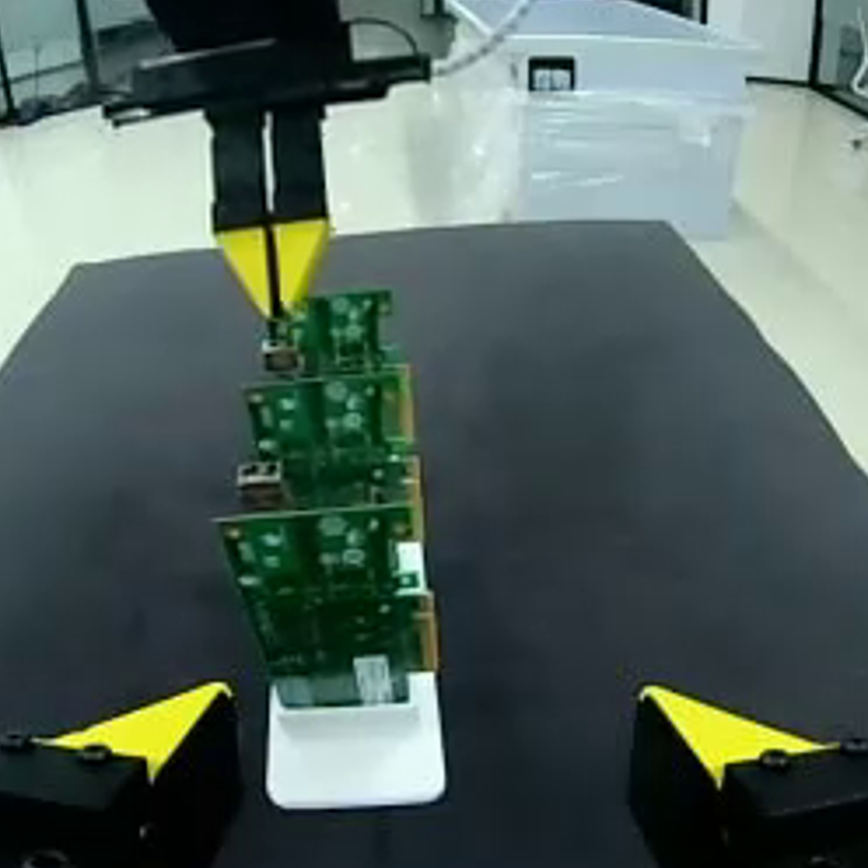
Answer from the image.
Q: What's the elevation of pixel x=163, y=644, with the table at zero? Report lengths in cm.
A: ~0.0 cm
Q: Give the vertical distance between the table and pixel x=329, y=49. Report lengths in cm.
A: ~27.1 cm
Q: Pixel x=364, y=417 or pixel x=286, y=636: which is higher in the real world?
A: Pixel x=364, y=417
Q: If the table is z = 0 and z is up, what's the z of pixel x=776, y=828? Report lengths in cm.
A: ~23.6 cm
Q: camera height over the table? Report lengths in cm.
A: ~31.3 cm
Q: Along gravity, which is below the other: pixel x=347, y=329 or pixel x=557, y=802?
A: Pixel x=557, y=802
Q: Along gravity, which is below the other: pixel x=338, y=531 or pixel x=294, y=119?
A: Pixel x=338, y=531
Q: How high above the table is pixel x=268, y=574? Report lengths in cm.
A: ~12.5 cm
